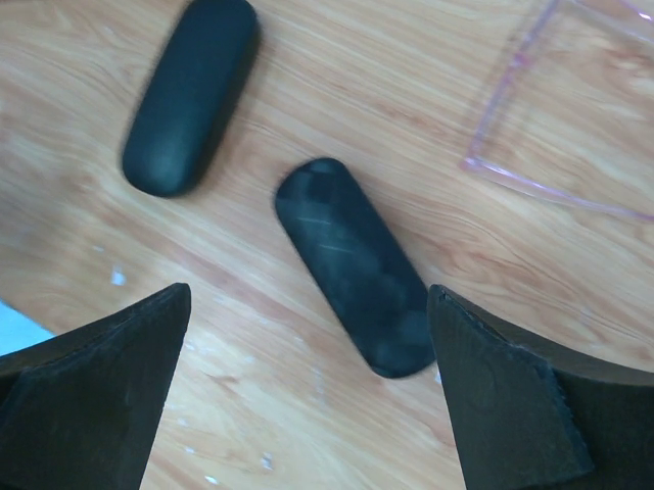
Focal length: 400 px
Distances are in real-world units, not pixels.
<question>What's the straight distance from pixel <29, 365> over to pixel <197, 212>?</question>
<answer>0.242 metres</answer>
<question>What's the straight distance from pixel <230, 264> over to pixel <508, 462>?</question>
<answer>0.244 metres</answer>
<question>What's the straight distance from pixel <236, 40> over to pixel <25, 274>?</question>
<answer>0.247 metres</answer>
<question>Report the depth difference of pixel <236, 40> with respect to pixel <508, 462>.</question>
<answer>0.197 metres</answer>
<question>whats closer to the camera pixel <29, 365> or pixel <438, 155></question>
<answer>pixel <29, 365></answer>
